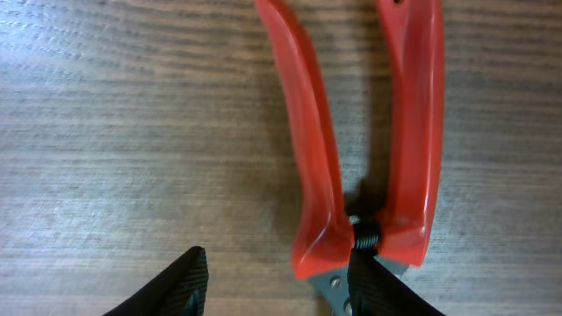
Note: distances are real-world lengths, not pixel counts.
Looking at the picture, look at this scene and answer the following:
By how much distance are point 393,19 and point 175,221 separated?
0.100m

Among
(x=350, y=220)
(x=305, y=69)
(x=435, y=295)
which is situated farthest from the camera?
(x=435, y=295)

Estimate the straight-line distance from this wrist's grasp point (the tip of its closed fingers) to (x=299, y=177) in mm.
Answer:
30

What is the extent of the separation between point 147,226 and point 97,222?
0.060 ft

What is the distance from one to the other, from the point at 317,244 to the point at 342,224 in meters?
0.011

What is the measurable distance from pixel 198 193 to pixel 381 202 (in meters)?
0.071

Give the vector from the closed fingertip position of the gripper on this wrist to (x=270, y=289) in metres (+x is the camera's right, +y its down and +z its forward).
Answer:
(-0.003, 0.024, 0.031)

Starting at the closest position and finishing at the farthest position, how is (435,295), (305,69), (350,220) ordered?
(305,69)
(350,220)
(435,295)

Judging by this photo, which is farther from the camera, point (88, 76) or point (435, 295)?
point (435, 295)

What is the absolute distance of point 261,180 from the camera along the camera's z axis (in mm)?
105

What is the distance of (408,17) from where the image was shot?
75 mm

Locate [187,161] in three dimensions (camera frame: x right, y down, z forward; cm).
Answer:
(-3.2, 0.1, 10.0)

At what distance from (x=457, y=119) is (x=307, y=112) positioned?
58mm

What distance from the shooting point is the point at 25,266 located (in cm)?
11.2

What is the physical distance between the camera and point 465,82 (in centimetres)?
9.6

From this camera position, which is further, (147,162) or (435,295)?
(435,295)

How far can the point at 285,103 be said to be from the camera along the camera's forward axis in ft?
0.310

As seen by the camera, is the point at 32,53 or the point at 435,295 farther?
the point at 435,295

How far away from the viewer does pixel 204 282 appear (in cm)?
9.2

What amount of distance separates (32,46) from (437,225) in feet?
0.512

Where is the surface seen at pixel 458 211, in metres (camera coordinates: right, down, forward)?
(0.075, 0.022, 0.117)

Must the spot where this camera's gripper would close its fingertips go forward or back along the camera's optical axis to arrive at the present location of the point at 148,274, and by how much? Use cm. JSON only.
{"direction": "forward", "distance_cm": 2.3}

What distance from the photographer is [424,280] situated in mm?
131

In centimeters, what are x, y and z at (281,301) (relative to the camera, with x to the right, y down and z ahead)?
(0.1, 6.6, 12.9)

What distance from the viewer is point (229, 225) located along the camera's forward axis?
0.366 ft

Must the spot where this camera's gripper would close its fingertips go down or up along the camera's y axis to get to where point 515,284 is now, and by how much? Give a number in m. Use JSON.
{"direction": "down", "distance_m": 0.027}

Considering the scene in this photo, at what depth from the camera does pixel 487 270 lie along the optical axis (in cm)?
13.1
